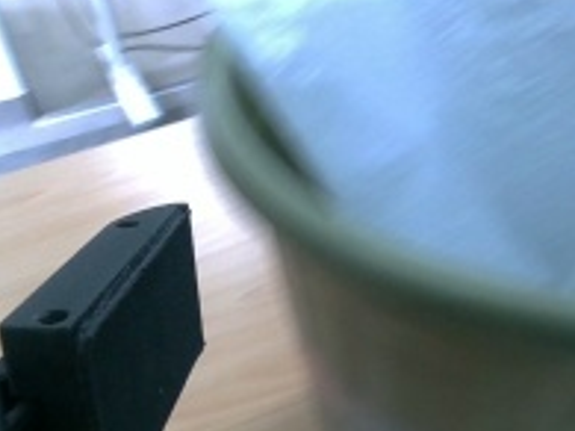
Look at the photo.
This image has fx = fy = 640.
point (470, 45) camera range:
19 centimeters
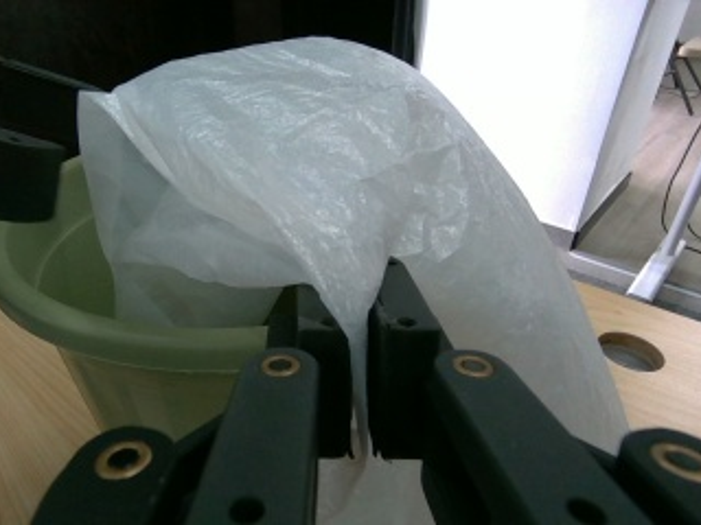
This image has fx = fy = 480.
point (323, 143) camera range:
12 centimeters
